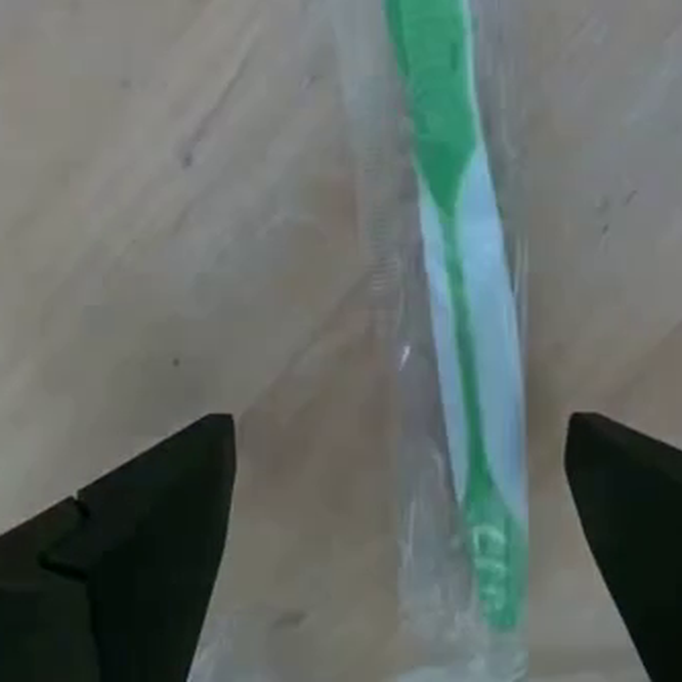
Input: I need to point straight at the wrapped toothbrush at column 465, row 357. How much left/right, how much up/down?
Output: 0.5 inches to the right and 0.4 inches up
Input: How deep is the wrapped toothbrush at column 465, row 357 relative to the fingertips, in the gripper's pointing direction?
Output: 0.4 inches
